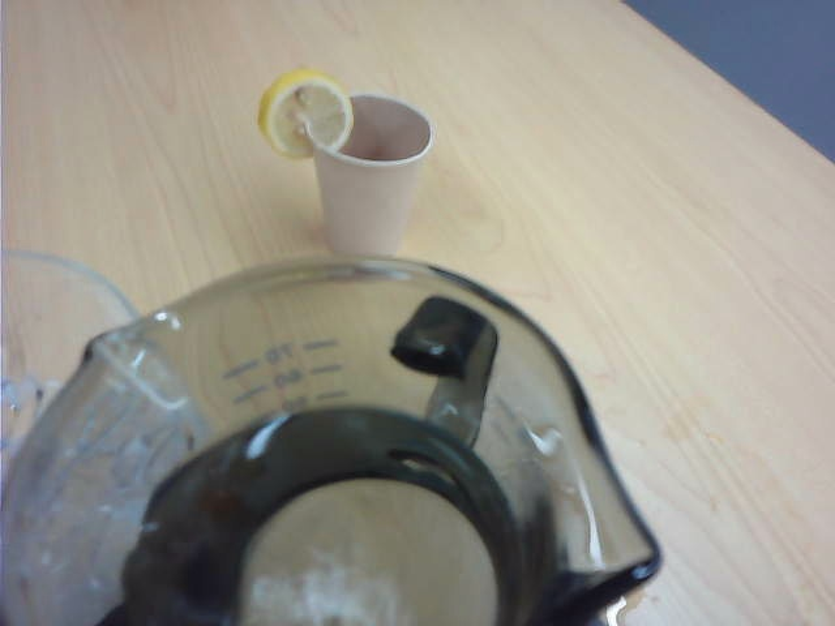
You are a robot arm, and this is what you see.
**Question:** Please work out how wide the paper cup is. Use a full sentence.
**Answer:** The width across the paper cup works out to 2.5 in.

**Question:** Report the depth value at the paper cup. Use a full sentence.
**Answer:** The paper cup has a depth from the camera of 13.5 in.

**Question:** In the real world, how long is the paper cup? Use a full sentence.
**Answer:** End to end, the paper cup spans about 4.2 in.

